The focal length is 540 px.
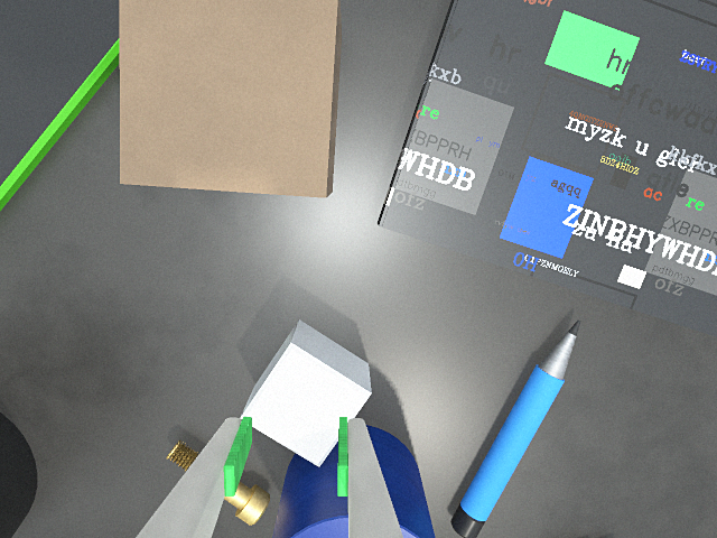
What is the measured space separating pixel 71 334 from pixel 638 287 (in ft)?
0.648

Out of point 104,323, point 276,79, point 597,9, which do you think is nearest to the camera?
point 276,79

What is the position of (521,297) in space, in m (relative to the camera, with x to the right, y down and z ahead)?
(0.059, 0.010, 0.194)

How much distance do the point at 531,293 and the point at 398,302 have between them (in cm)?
4.8

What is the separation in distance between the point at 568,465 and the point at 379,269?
10.5 centimetres

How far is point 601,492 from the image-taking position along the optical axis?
207mm

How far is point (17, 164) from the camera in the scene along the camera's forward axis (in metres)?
0.175

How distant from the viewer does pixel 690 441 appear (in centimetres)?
20.4

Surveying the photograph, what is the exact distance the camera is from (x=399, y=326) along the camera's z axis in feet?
0.640

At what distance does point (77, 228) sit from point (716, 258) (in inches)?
8.52

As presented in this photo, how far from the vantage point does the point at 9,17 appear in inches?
6.60

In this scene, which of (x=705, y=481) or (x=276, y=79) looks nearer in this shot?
(x=276, y=79)

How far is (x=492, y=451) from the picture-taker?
0.197 meters

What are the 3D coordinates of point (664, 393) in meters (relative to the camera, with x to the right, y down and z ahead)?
(0.114, 0.047, 0.201)

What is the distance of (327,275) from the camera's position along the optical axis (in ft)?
0.628

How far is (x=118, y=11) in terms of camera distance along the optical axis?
16.8 cm

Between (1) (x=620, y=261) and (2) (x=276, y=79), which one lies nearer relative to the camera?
(2) (x=276, y=79)
